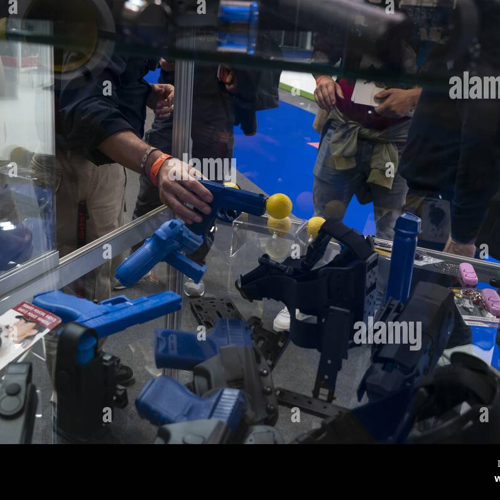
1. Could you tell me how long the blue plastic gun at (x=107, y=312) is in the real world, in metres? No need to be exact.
0.20 m
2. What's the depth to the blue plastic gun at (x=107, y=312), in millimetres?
892 mm
